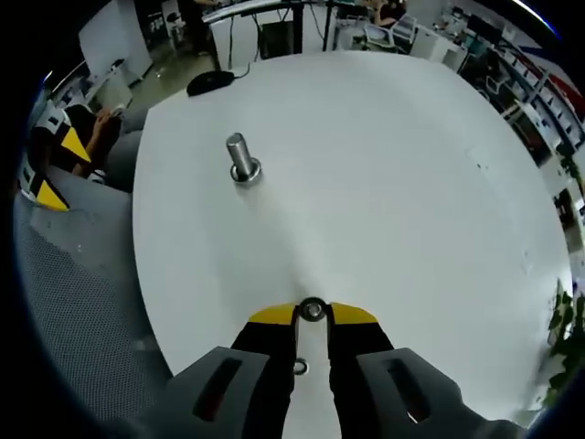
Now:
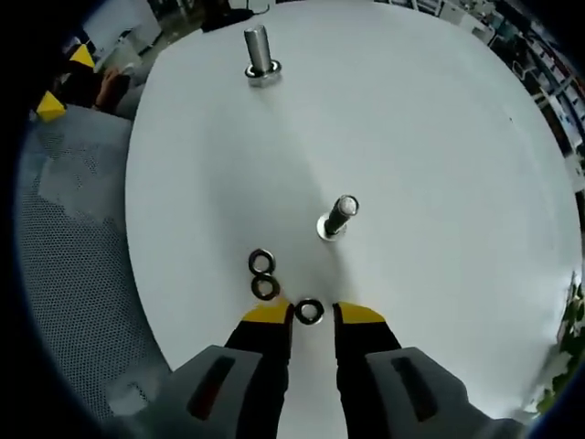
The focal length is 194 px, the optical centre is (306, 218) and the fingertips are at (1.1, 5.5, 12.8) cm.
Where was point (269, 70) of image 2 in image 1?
[251, 173]
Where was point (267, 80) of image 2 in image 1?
[250, 182]
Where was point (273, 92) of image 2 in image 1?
[256, 190]
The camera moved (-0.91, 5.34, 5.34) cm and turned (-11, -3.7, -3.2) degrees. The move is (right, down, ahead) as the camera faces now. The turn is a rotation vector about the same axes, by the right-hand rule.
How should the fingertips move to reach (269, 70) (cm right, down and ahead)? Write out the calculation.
In image 1: (251, 173)
Lens distortion: too large to triangulate
Depth by eye ≈ 14.3 cm
Right of the camera ≈ -3.5 cm
Down from the camera ≈ -14.1 cm
Offset = (right, down, depth) - fingertips = (-3.5, -14.1, 14.3) - (1.1, 5.5, 12.8) = (-4.6, -19.6, 1.5) cm
Between the fingers? no
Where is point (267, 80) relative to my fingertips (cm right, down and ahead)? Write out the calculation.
In image 1: (250, 182)
Lens distortion: too large to triangulate
Depth by eye ≈ 15.1 cm
Right of the camera ≈ -3.8 cm
Down from the camera ≈ -13.5 cm
Offset = (right, down, depth) - fingertips = (-3.8, -13.5, 15.1) - (1.1, 5.5, 12.8) = (-4.9, -19.0, 2.3) cm
Between the fingers? no
